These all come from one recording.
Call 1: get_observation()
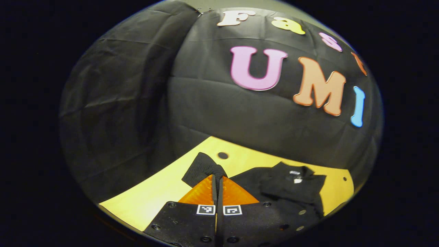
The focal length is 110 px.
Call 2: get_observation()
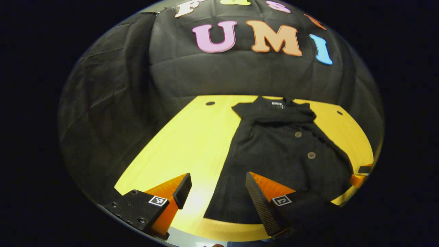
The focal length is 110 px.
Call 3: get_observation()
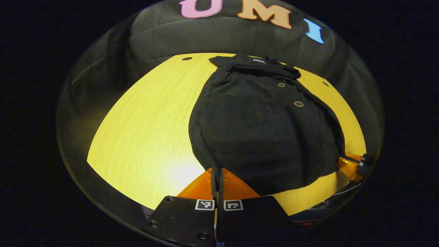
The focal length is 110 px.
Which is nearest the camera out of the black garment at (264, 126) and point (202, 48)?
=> the black garment at (264, 126)
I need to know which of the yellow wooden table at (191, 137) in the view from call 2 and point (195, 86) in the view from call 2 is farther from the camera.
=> point (195, 86) in the view from call 2
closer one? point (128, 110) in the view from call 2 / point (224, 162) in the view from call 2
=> point (224, 162) in the view from call 2
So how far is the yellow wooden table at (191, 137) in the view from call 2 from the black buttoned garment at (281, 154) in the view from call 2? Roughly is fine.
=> approx. 28 cm
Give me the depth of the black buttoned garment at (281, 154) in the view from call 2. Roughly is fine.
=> approx. 25 cm
